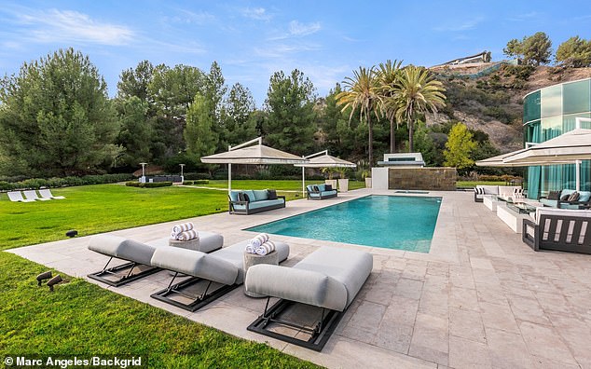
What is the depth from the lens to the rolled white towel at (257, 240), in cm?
348.8
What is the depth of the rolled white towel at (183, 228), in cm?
423.0
